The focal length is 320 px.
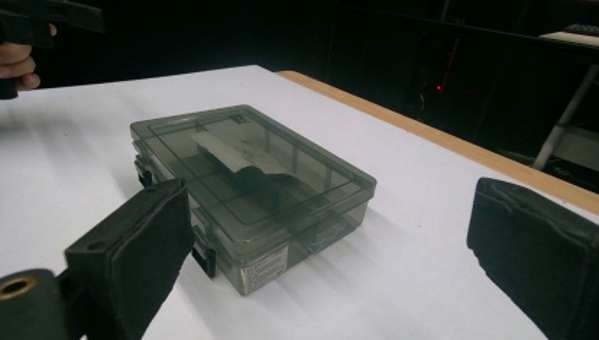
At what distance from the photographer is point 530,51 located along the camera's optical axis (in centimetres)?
90.6

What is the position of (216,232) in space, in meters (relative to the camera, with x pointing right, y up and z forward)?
(-0.052, -0.039, 0.198)

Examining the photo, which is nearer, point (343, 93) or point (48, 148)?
point (48, 148)

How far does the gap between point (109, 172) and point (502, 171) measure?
0.478 meters

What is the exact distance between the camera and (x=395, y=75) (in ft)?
5.772

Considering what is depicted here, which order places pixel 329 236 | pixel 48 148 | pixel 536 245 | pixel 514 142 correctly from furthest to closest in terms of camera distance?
pixel 514 142 → pixel 48 148 → pixel 329 236 → pixel 536 245

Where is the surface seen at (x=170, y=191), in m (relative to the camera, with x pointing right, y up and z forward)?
(-0.033, -0.006, 0.081)

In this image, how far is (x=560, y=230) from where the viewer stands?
0.208ft

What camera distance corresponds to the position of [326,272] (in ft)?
0.766

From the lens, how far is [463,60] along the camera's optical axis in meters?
1.705

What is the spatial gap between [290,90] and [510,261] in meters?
0.534

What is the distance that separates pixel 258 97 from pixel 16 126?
32.3 cm

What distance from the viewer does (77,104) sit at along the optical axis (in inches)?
17.75

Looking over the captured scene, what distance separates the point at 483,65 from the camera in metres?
1.619

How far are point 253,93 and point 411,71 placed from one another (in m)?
1.447

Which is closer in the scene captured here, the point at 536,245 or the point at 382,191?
the point at 536,245

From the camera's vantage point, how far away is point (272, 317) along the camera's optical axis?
0.199 metres
